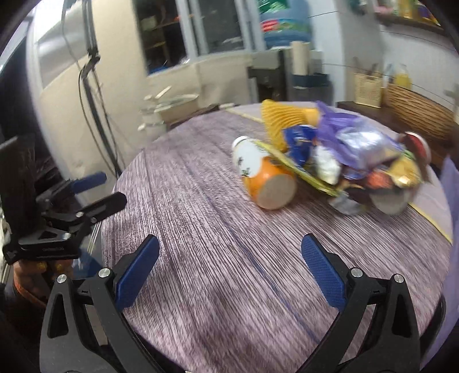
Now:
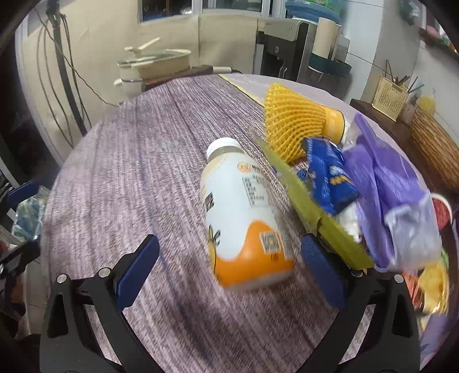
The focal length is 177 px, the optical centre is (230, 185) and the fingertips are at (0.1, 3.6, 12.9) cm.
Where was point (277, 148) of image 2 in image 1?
[275, 140]
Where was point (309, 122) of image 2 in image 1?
[292, 119]
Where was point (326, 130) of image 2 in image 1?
[306, 121]
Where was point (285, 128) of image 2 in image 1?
[277, 127]
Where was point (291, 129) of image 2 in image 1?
[281, 127]
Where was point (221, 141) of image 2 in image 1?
[240, 138]
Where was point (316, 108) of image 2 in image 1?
[295, 108]
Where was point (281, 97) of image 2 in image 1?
[269, 107]
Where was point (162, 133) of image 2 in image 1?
[197, 149]
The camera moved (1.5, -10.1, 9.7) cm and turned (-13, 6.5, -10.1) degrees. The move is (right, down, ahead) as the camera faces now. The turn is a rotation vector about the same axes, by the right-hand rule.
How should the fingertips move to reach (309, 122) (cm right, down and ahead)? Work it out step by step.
Match in image 1: (292, 119)
Lens distortion: large, but it has little effect on this depth
With the camera's turn undone = (292, 119) rotated by (13, -6.5, 10.1) degrees = (291, 84)
Parallax in y = 84 − 122 = -38 px
Pixels from centre = 84 − 185 = -101 px
Depth = (focal length × move down − pixels from centre × move ahead) ÷ parallax = (177 × (-10.1) − (-101) × 9.7) ÷ (-38) = (-1787.7 − (-979.7)) ÷ (-38) = -808 ÷ (-38) = 21.3 cm
Right of the camera ≈ 10.9 cm
Down from the camera ≈ -8.5 cm
From the fingertips = (right, down, depth) − fingertips = (10.9, -8.5, 21.3) − (0.1, 3.6, 12.9) = (10.8, -12.1, 8.4) cm
Would the fingertips close on that exact spot? no
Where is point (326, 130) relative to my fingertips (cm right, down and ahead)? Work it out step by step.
Match in image 1: (306, 121)
Lens distortion: large, but it has little effect on this depth
With the camera's turn undone = (306, 121) rotated by (13, -6.5, 10.1) degrees = (304, 90)
Parallax in y = 90 − 130 = -40 px
Pixels from centre = 90 − 185 = -95 px
Depth = (focal length × move down − pixels from centre × move ahead) ÷ parallax = (177 × (-10.1) − (-95) × 9.7) ÷ (-40) = (-1787.7 − (-921.5)) ÷ (-40) = -866.2 ÷ (-40) = 21.7 cm
Right of the camera ≈ 13.7 cm
Down from the camera ≈ -7.8 cm
From the fingertips = (right, down, depth) − fingertips = (13.7, -7.8, 21.7) − (0.1, 3.6, 12.9) = (13.6, -11.4, 8.8) cm
Would the fingertips close on that exact spot? no
